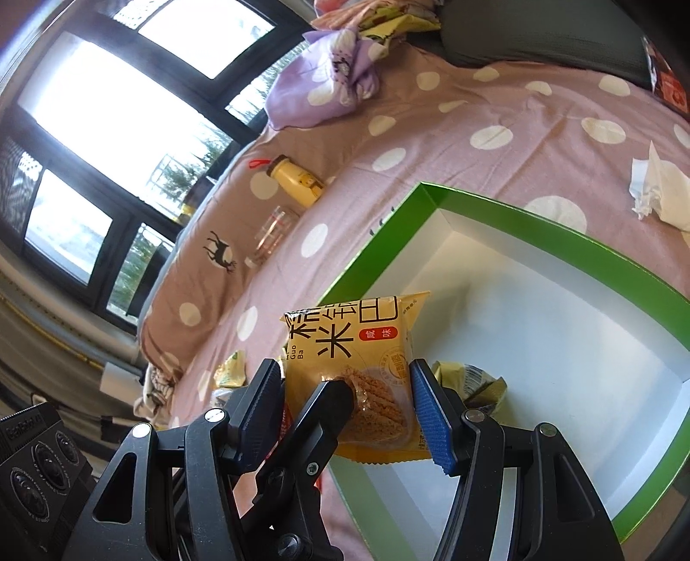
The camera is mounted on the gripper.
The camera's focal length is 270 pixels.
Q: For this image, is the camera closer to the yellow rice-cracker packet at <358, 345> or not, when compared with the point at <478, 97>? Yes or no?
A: yes
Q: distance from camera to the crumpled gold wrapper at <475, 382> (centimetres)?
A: 14.1 centimetres
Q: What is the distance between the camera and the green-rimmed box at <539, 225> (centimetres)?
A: 12.6 centimetres
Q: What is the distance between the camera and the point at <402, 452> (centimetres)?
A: 10.7 centimetres
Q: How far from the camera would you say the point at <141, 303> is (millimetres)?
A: 1212 millimetres
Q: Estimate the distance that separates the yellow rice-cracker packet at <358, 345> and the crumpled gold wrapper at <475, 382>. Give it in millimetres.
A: 80 millimetres
